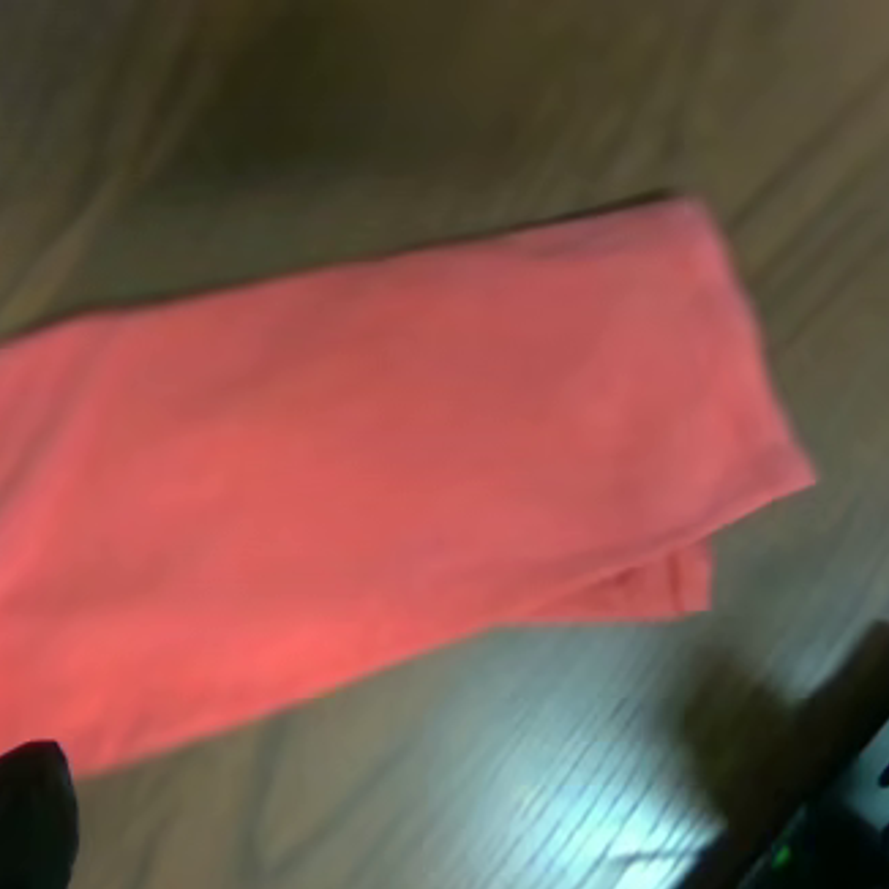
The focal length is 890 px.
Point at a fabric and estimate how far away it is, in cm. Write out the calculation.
Pixel: (88, 535)
Edges: (104, 314), (231, 726)
Size in the image = √((231 - 104)² + (726 - 314)²) = 431 px
True size ≈ 18.9 cm
Depth = focal length × true size / size in the image = 890 × 18.9 / 431 = 39.0 cm
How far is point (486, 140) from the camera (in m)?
0.378
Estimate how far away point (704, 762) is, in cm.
37.7
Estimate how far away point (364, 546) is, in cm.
38.1
